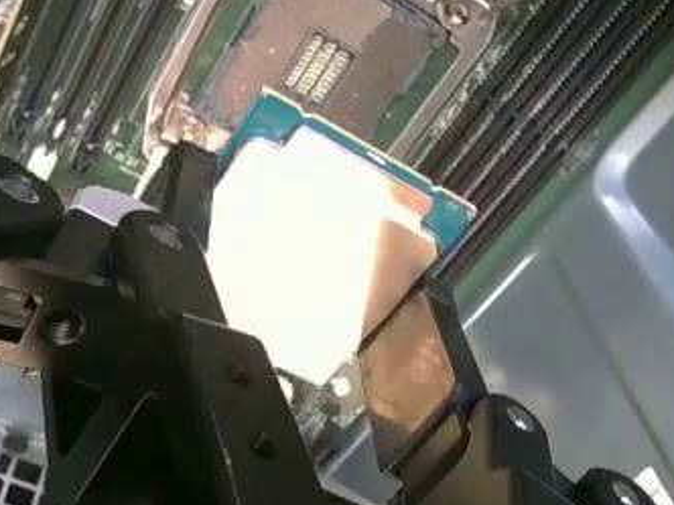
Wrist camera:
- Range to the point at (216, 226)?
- 13.9 centimeters
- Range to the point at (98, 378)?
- 10.4 centimeters
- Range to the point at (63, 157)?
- 23.0 centimeters
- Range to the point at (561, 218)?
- 26.2 centimeters
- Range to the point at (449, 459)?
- 12.4 centimeters
